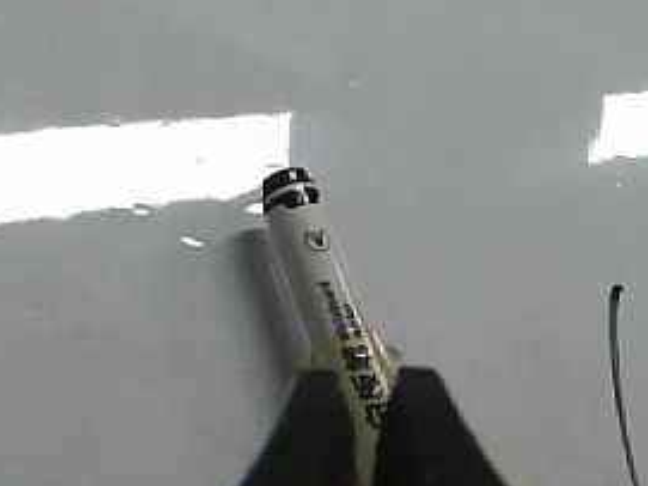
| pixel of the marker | [321, 274] |
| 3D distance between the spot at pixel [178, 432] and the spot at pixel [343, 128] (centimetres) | 11.3 |
